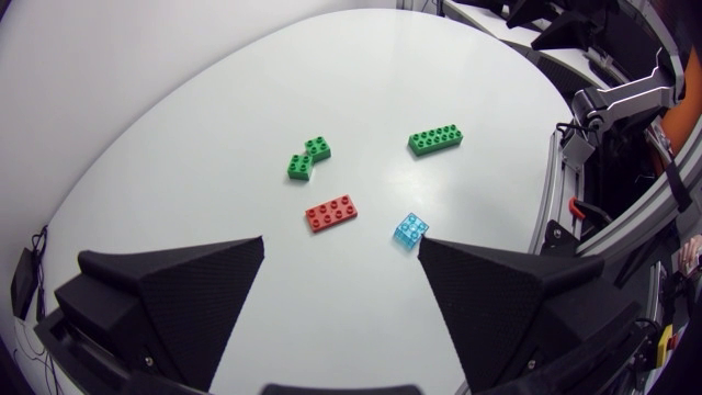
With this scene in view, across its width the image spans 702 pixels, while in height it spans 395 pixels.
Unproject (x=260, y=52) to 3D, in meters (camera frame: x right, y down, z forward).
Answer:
(-0.230, -0.368, 0.635)

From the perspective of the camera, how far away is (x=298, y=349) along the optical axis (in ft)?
0.77

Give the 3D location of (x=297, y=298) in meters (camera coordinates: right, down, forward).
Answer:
(-0.049, 0.143, 0.270)

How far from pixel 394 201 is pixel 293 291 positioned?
0.18m

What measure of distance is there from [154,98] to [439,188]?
740mm

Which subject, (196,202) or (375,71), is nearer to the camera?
(196,202)

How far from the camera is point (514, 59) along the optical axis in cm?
61.9

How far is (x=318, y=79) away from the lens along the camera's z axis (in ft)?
1.71

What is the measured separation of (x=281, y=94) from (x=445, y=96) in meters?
0.35

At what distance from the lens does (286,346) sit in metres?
0.24

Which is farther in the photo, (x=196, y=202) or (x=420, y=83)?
(x=420, y=83)

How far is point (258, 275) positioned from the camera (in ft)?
0.94

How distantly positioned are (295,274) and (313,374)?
5.01 inches

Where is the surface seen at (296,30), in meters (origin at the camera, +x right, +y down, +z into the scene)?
(-0.142, -0.494, 0.718)

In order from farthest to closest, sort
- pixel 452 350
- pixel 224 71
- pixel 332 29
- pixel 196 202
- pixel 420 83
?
pixel 332 29
pixel 224 71
pixel 420 83
pixel 196 202
pixel 452 350

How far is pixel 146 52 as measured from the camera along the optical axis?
0.44 meters

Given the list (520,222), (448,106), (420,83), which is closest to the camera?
(520,222)

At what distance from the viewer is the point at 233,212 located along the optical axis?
341mm

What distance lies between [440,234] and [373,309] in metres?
0.13

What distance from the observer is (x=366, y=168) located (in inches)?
14.78

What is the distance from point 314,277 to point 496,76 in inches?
26.02

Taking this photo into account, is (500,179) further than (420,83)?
No

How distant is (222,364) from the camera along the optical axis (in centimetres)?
21.7
